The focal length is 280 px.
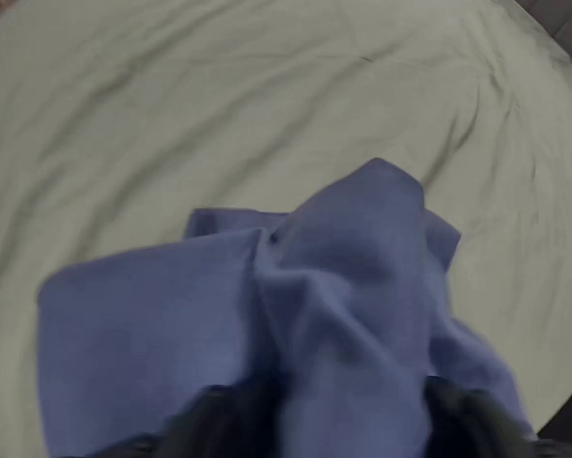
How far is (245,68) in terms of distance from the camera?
0.198 m

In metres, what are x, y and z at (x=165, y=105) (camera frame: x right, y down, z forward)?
(-0.089, -0.088, 0.179)

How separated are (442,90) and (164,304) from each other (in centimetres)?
28.1

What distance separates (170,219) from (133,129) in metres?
0.078

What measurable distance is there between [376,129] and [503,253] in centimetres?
13.6

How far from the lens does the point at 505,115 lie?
228 millimetres

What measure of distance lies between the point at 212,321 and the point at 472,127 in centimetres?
26.0

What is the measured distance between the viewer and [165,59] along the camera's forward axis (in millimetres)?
198

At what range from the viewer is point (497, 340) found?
0.460 ft

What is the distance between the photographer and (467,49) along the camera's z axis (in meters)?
0.271

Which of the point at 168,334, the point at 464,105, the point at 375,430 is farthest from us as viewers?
the point at 464,105

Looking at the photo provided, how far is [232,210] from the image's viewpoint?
0.153 meters

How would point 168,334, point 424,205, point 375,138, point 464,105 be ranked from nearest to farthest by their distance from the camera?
point 168,334, point 424,205, point 375,138, point 464,105

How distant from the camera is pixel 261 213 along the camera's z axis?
0.507 feet

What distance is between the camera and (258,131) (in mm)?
175

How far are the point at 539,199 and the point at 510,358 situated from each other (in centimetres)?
16.6

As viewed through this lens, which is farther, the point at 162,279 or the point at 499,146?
the point at 499,146

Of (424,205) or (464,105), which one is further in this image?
(464,105)

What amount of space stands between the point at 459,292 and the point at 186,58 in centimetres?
27.4

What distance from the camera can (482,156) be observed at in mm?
196

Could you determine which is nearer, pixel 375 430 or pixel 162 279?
pixel 375 430

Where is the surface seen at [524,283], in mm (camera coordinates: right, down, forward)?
(185, 39, 158)

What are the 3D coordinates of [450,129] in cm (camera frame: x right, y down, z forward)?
(13.5, -9.0, 20.0)
